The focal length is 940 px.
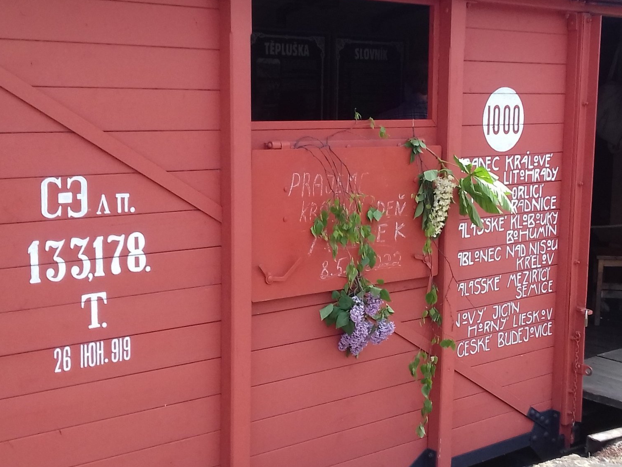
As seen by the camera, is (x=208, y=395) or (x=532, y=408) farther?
(x=532, y=408)

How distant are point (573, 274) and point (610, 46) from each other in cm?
405

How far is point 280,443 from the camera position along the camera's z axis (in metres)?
4.20

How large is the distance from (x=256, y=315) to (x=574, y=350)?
7.56 feet

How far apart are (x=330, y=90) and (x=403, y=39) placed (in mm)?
735

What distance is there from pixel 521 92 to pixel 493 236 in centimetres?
79

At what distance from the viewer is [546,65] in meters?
5.11

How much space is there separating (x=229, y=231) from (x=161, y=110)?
544mm

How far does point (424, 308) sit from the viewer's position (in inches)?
185

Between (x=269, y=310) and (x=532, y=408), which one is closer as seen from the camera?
(x=269, y=310)

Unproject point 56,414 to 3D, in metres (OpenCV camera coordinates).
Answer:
(-0.92, 0.66, 3.54)

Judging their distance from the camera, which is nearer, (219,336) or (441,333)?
(219,336)

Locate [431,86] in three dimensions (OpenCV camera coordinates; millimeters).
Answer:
(595, -722, 4623)

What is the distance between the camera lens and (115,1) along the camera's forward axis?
11.6 feet

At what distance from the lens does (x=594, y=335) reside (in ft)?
24.0

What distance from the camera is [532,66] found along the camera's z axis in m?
5.03

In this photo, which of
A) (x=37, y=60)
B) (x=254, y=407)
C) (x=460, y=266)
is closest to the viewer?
(x=37, y=60)

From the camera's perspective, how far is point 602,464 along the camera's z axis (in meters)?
4.75

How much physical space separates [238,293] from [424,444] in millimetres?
1535

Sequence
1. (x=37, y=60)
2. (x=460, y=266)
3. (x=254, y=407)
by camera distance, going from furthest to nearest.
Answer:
1. (x=460, y=266)
2. (x=254, y=407)
3. (x=37, y=60)

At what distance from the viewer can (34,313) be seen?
3449mm

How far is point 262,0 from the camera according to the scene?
6.67 metres

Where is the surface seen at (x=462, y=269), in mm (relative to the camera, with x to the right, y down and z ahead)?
(793, 190, 4868)
